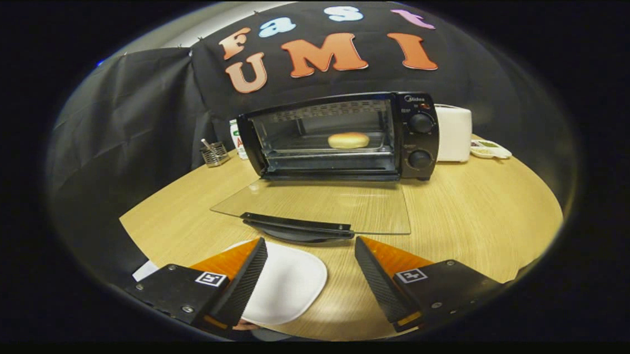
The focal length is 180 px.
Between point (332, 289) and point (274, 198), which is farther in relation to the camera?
point (274, 198)

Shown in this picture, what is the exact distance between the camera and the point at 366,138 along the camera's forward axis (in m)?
0.331

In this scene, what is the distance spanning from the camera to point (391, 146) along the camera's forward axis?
0.295m

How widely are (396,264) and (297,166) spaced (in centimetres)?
34.6

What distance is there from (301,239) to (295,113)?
25.6 cm

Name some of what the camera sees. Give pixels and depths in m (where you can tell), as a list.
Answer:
- black toaster oven (338,138): 0.346 m
- small wire holder (215,153)
- white plate (288,283): 0.161 m
- white appliance (454,133): 0.306 m
- glass door (327,205)
- carton (236,137)

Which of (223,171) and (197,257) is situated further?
(223,171)

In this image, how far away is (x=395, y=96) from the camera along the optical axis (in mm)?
227

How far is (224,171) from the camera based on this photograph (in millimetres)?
628

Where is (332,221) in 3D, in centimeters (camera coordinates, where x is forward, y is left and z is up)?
(26.3, -2.7, -7.7)

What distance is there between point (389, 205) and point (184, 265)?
35.2cm

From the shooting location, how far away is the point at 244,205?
1.146 ft

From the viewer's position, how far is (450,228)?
183mm

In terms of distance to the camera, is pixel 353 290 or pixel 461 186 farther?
pixel 461 186

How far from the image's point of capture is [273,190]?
1.286 feet

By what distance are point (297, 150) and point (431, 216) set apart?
311 millimetres

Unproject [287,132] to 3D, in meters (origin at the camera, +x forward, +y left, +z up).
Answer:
(0.490, 0.078, 0.145)

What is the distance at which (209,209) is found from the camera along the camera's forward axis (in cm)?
35.5
